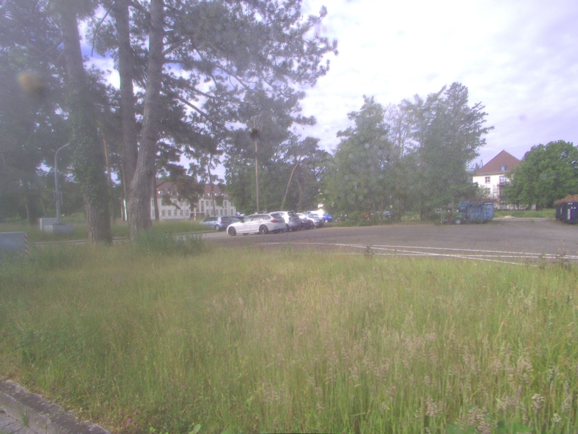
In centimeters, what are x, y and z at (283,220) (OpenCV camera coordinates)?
(-36, 22, 2522)

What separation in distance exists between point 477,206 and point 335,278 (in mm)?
26335

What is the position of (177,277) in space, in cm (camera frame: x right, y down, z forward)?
(-197, 104, 631)

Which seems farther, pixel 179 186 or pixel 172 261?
pixel 179 186

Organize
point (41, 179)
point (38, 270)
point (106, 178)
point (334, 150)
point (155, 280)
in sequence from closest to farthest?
1. point (155, 280)
2. point (38, 270)
3. point (106, 178)
4. point (334, 150)
5. point (41, 179)

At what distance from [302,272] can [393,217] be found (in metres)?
27.1

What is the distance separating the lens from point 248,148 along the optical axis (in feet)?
56.7

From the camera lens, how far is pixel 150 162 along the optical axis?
12617mm

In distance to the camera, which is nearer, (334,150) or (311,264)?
(311,264)

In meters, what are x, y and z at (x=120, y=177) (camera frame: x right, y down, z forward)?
(-33.55, -7.57, 71.37)

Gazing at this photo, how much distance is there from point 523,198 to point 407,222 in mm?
53207

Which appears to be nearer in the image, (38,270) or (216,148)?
(38,270)

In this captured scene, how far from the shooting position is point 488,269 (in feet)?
18.4

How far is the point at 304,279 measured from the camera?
5722 millimetres

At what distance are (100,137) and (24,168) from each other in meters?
28.9

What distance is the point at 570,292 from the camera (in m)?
4.51

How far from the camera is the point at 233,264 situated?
25.2 ft

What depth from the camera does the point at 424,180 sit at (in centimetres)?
2541

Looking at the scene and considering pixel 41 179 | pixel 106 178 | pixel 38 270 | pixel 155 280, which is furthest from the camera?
pixel 41 179

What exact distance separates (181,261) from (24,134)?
111 ft

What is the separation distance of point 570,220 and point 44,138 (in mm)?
47139

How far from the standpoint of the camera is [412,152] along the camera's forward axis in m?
26.9

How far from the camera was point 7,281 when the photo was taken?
6.13 m
